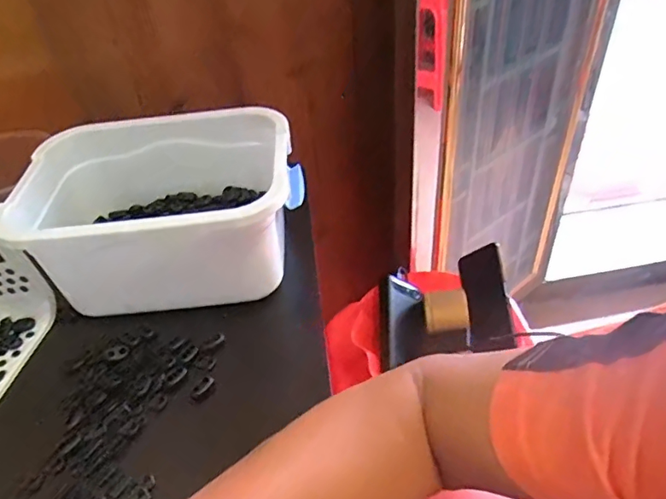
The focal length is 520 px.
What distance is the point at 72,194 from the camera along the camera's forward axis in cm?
56.0

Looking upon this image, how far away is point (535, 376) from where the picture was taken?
0.265 meters

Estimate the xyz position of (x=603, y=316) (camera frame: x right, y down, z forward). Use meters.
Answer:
(0.688, 0.172, 1.339)

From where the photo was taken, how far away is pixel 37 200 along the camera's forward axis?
47.8 centimetres

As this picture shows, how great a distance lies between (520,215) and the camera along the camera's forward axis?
1.026m

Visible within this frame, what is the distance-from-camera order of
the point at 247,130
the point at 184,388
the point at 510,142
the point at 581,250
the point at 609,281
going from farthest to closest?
the point at 581,250, the point at 609,281, the point at 510,142, the point at 247,130, the point at 184,388

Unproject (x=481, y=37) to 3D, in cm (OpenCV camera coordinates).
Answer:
(19.9, -28.5, 71.6)

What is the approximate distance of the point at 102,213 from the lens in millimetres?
584

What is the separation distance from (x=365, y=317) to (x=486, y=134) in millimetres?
385

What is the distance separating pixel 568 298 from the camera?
131.8cm

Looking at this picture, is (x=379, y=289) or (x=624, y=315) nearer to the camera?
(x=379, y=289)

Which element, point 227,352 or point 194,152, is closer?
point 227,352

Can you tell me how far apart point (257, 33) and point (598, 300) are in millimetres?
1087

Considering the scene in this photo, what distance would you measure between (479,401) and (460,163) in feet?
1.879

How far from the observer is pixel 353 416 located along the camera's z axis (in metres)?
0.305

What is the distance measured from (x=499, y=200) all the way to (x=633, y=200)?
84.7 cm

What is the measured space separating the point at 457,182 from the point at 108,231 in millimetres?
582

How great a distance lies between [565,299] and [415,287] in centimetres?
70.2

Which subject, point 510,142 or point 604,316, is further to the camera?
point 604,316

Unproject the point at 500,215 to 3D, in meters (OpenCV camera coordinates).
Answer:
(0.318, -0.064, 1.001)

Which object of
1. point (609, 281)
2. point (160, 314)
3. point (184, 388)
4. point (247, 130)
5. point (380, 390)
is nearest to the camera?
point (380, 390)

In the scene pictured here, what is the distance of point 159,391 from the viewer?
0.428 metres

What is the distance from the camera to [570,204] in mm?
1548
